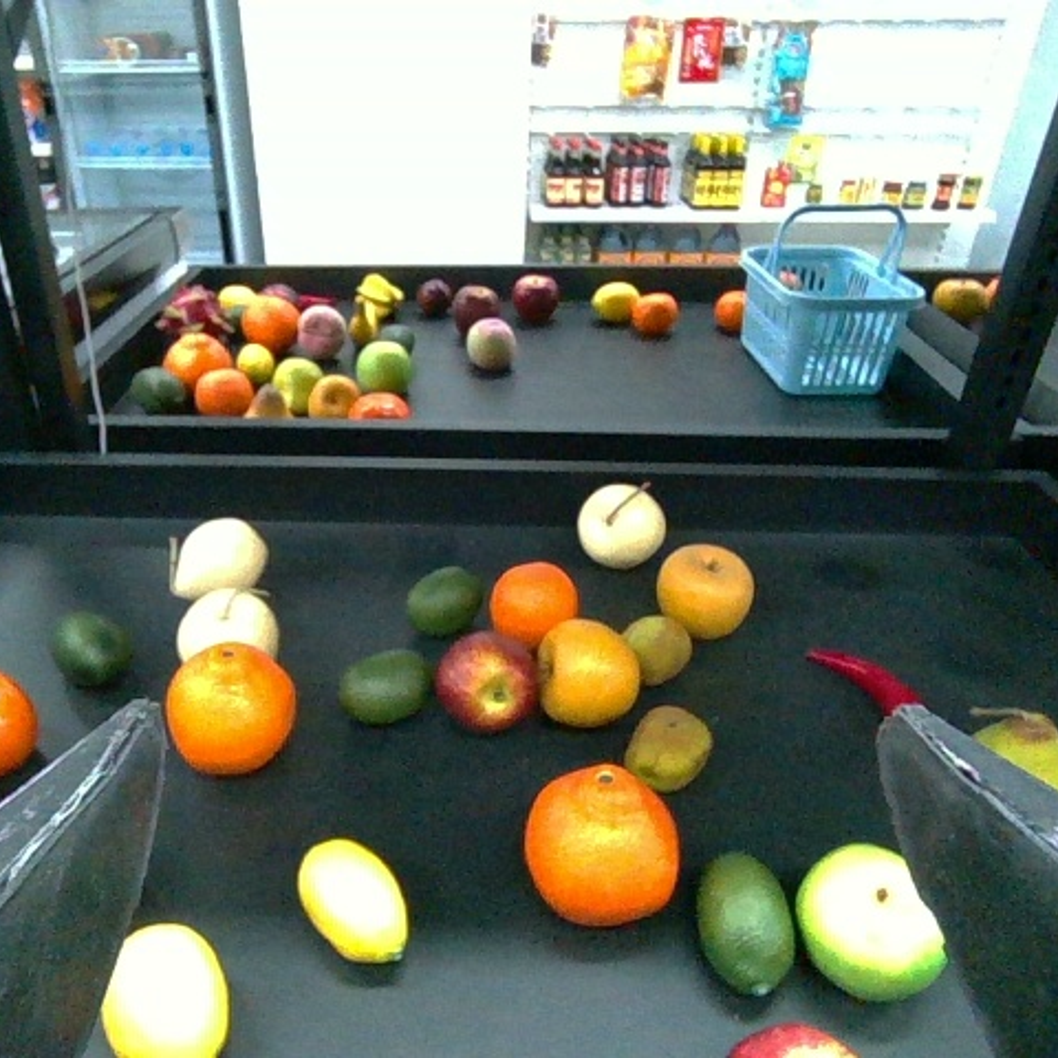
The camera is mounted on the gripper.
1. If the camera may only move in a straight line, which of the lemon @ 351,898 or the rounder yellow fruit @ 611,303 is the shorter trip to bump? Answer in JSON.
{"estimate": "the lemon"}
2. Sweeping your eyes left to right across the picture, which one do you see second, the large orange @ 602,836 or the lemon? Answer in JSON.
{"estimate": "the large orange"}
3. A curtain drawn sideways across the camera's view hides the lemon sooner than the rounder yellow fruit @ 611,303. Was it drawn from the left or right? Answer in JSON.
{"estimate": "left"}
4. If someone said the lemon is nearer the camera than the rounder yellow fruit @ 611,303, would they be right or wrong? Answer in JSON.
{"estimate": "right"}
